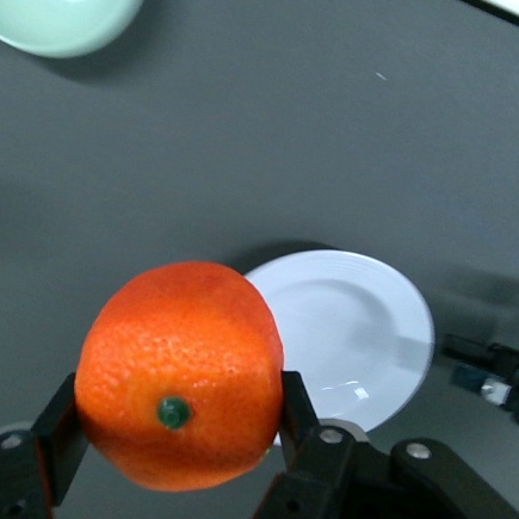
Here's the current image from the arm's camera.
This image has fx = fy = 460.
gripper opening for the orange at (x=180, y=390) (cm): 5.9
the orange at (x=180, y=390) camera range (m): 0.124
